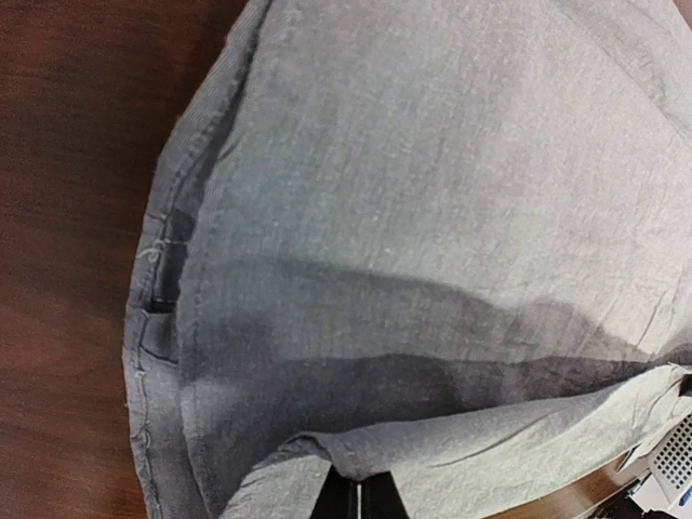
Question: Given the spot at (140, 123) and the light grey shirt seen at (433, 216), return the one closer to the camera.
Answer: the spot at (140, 123)

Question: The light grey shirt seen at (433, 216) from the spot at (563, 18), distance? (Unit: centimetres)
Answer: about 9.4cm

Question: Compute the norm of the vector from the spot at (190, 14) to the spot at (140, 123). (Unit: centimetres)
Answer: about 3.2cm

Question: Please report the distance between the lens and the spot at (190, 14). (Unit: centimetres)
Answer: about 7.1cm

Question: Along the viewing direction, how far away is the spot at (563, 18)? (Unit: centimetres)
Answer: about 9.7cm

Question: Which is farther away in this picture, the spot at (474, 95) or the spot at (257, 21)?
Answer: the spot at (474, 95)

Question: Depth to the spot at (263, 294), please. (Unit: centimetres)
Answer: about 10.1cm

